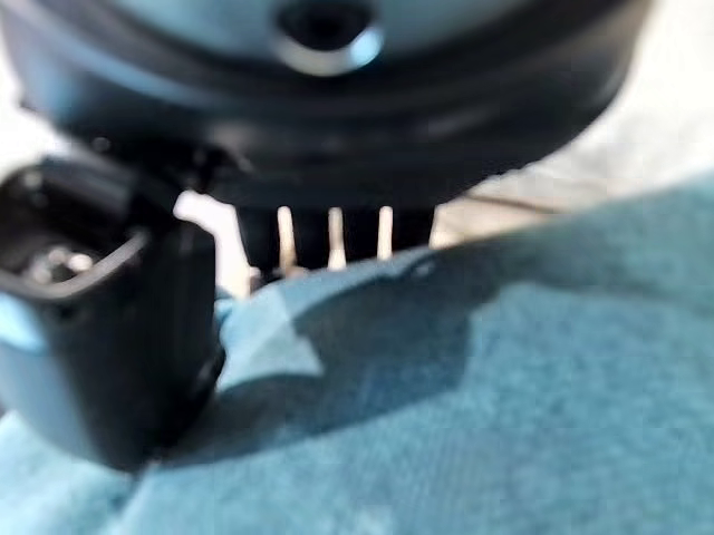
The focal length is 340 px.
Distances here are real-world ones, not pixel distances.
Distance between point (314, 174) and point (155, 444) please
Tell me briefly.
Answer: Around 72mm.
Looking at this photo, what's the depth of point (314, 174)? Tell me briefly.
Answer: Approximately 64mm.
So how far away from us is point (95, 484) in this picture? Answer in a sentence.
Answer: Point (95, 484) sits about 87mm away.
How far is point (95, 484) from point (45, 489)? Answer in a sentence.
Answer: My estimate is 19mm.
What is the depth value of point (45, 489)? Tell me briefly.
Answer: Maybe 91mm.
is point (140, 453) closer than 32mm to the camera
Return a boolean.
Answer: false
What's the depth to point (412, 324)? Tell me briefly.
Answer: Somewhere near 82mm.
